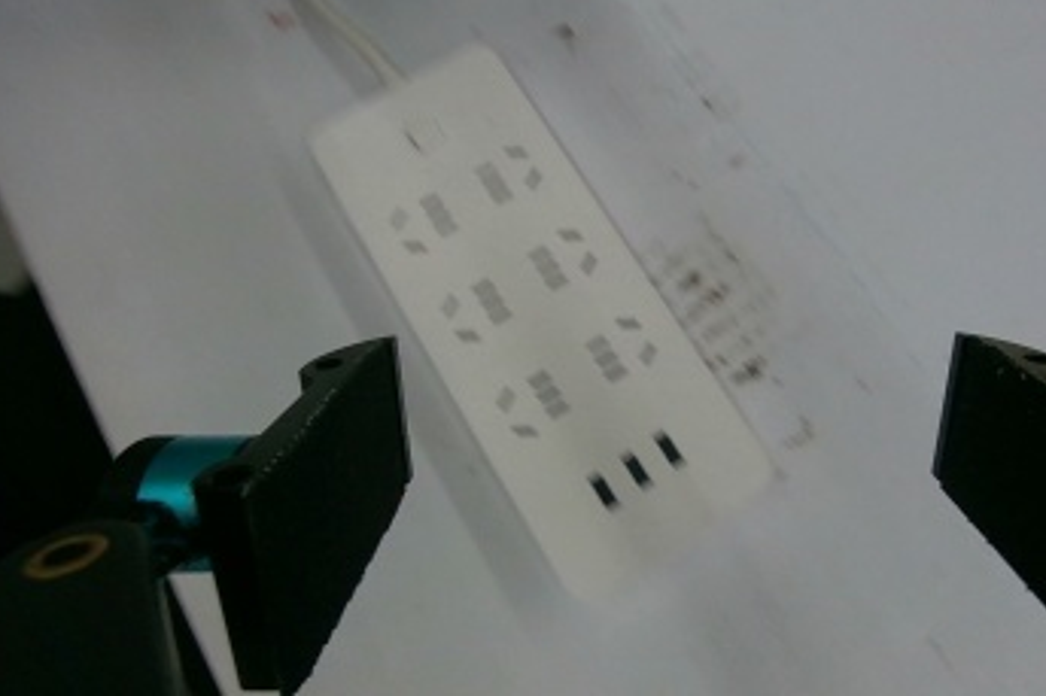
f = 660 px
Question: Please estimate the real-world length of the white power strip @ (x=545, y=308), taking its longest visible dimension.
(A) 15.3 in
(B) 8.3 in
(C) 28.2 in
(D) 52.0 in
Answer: B

